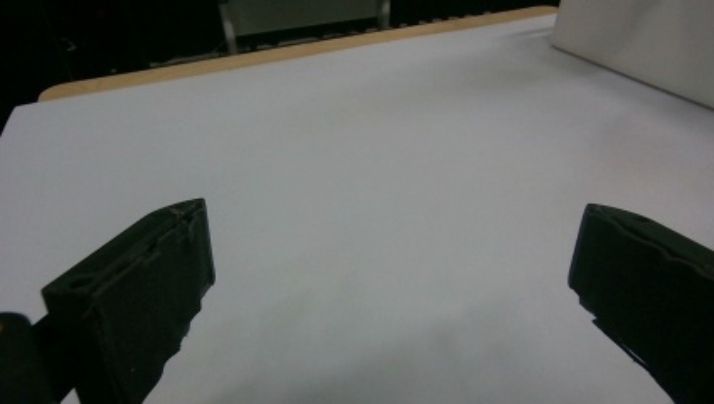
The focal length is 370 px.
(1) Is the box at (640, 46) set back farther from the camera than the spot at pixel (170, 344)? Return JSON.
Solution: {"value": true}
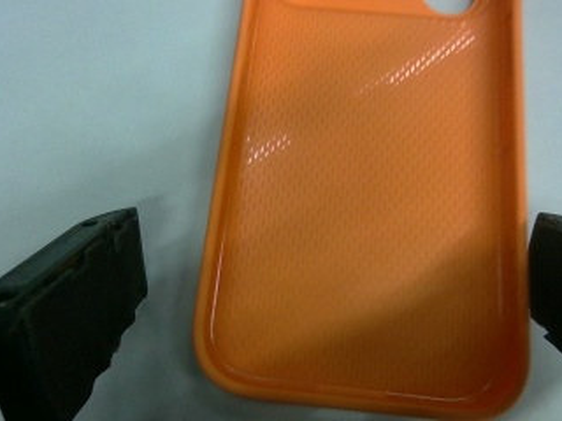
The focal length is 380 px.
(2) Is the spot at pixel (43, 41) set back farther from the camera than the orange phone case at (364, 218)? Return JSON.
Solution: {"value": true}
